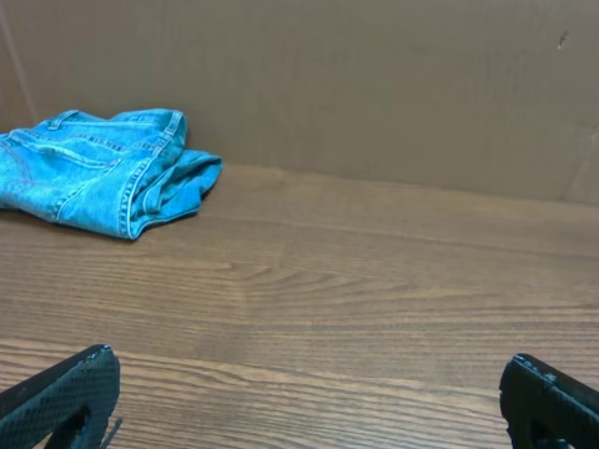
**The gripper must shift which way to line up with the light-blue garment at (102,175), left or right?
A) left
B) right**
A

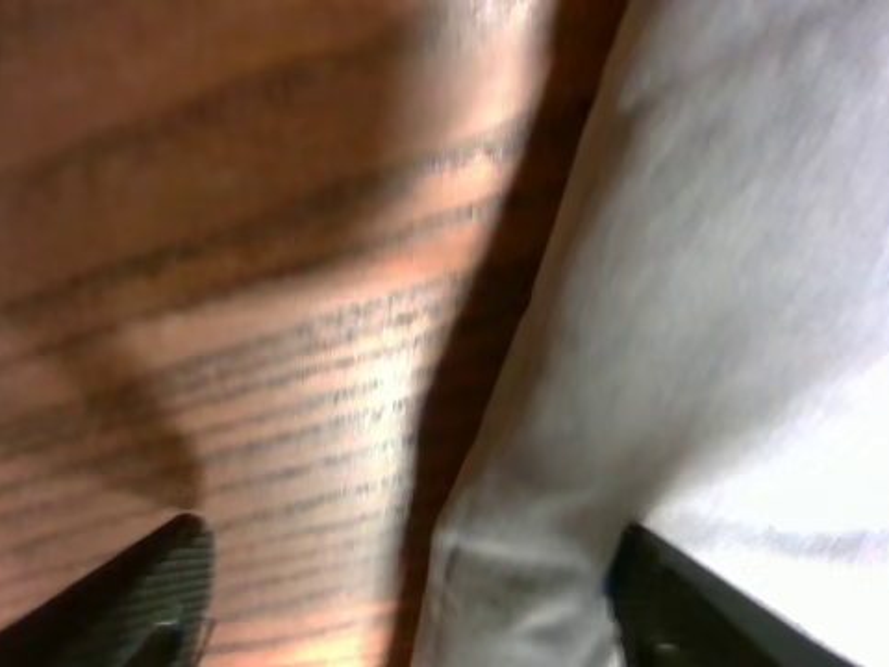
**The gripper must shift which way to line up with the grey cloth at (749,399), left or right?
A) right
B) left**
A

